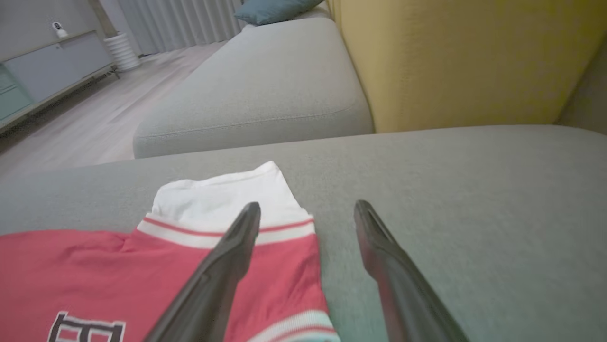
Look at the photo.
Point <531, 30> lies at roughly 28.9 centimeters from the camera.
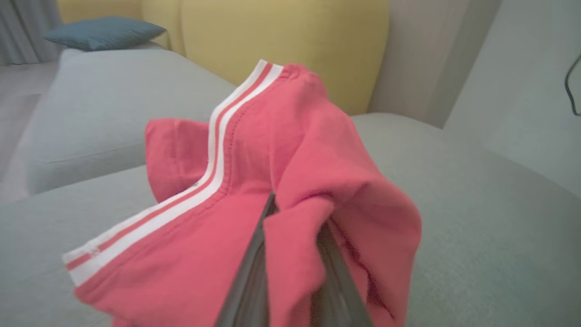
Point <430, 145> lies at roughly 45.4 centimeters from the camera.
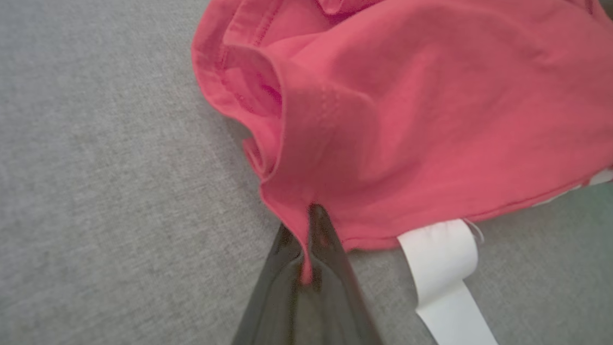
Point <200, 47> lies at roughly 11.8 centimeters from the camera.
